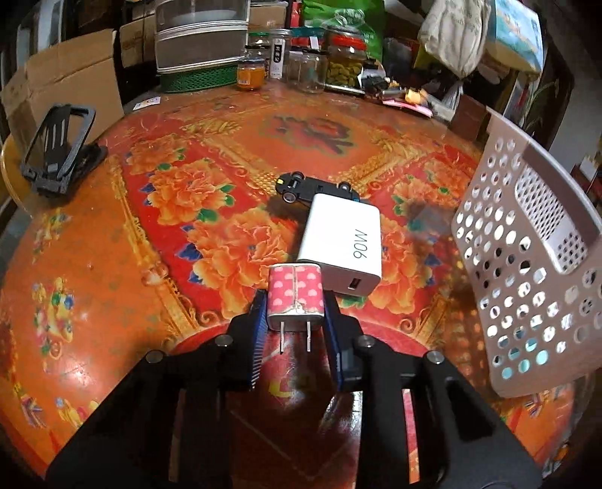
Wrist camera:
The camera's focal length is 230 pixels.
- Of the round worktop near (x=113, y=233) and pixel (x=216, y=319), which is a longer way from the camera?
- The round worktop near (x=113, y=233).
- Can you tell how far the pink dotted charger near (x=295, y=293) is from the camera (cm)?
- 11.0 centimeters.
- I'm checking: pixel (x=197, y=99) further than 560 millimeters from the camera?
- No.
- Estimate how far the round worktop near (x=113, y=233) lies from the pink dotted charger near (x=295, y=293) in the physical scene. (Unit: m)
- 0.172 meters.
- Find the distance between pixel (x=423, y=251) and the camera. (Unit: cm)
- 18.2 centimeters.
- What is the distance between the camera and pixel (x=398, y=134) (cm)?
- 35.4 centimeters.
